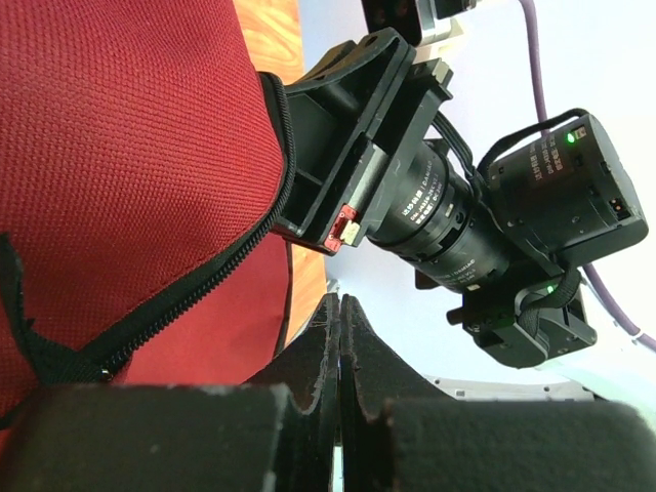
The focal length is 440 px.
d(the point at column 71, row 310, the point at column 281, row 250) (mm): 264
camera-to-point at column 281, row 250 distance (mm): 367
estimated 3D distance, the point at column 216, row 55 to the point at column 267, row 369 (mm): 82
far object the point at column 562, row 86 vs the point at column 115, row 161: point at column 562, row 86
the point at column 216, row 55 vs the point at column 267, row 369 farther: point at column 216, row 55
